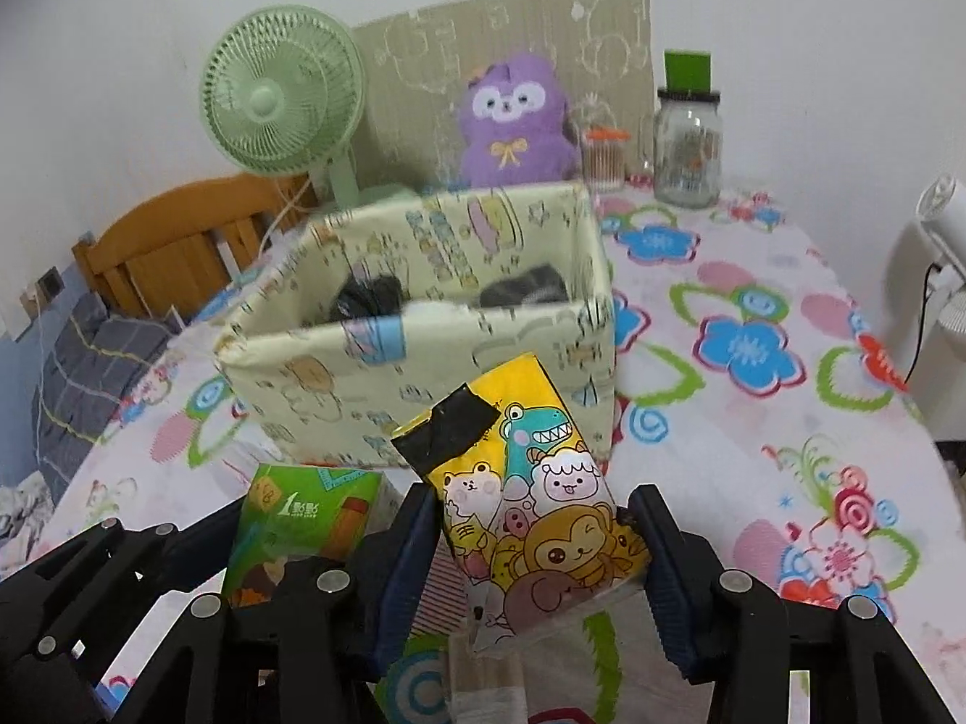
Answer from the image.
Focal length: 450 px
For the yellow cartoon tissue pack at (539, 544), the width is 4.2 centimeters.
